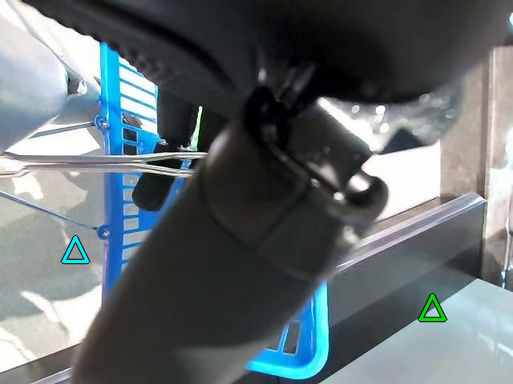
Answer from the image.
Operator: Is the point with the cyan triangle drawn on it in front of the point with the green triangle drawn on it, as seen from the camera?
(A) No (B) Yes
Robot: (B) Yes
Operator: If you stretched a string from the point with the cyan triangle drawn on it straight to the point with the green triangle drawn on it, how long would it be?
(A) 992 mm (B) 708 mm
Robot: (A) 992 mm
